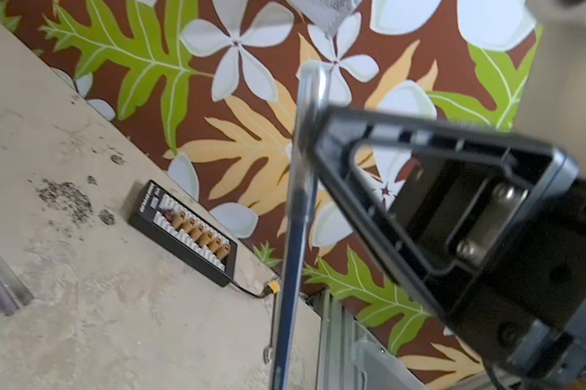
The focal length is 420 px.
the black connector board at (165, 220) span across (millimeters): 55
